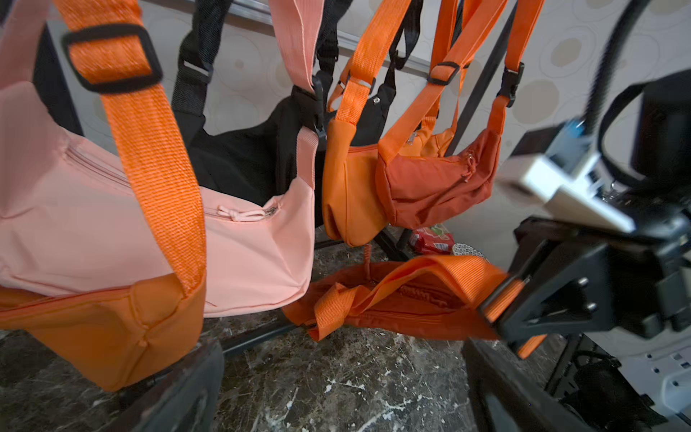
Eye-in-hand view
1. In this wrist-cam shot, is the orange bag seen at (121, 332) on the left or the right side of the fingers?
left
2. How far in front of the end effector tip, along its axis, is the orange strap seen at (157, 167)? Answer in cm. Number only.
4
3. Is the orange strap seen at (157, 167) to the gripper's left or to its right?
left
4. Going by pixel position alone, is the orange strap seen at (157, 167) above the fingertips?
yes
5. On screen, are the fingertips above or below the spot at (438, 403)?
above
